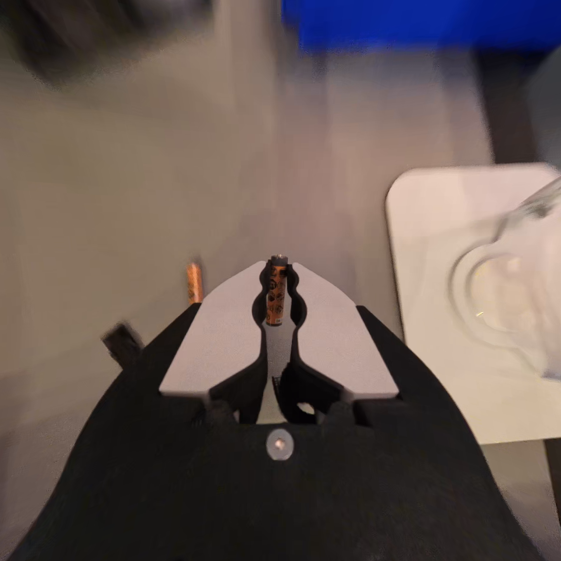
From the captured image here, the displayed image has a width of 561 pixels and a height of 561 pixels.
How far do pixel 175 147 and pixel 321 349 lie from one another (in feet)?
0.76

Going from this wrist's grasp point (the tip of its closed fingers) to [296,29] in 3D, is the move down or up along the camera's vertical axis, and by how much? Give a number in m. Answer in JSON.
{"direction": "up", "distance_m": 0.243}

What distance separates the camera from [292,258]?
20.5 cm

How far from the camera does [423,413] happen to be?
0.06 metres

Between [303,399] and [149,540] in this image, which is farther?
[303,399]

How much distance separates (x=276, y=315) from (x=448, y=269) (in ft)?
0.53

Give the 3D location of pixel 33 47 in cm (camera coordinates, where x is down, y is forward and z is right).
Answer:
(-22.5, 22.8, -23.9)

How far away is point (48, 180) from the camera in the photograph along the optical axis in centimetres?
21.1

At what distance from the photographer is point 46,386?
186 millimetres

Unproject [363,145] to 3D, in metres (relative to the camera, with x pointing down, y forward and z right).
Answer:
(-0.127, 0.221, 0.078)

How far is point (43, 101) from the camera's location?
221 millimetres

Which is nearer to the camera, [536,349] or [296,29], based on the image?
[536,349]

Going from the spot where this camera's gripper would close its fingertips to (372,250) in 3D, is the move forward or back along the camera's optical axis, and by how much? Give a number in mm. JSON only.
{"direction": "forward", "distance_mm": 64}

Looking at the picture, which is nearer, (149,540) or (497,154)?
(149,540)

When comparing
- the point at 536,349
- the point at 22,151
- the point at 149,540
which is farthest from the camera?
the point at 22,151

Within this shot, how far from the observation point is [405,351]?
7.6cm

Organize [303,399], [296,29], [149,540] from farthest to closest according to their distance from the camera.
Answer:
[296,29], [303,399], [149,540]

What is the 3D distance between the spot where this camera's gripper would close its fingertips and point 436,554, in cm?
12.1

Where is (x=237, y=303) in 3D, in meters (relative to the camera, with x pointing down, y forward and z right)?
(0.009, 0.095, -0.017)

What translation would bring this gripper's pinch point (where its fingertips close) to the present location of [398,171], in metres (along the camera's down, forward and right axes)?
(-0.093, 0.075, 0.110)

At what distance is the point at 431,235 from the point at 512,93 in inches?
6.92

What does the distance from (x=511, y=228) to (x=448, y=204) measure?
0.182 ft

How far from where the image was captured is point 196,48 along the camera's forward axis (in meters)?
0.23

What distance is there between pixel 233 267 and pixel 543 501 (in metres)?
0.30

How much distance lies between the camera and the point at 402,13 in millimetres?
202

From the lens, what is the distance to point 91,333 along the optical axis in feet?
0.63

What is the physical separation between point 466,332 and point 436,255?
68 millimetres
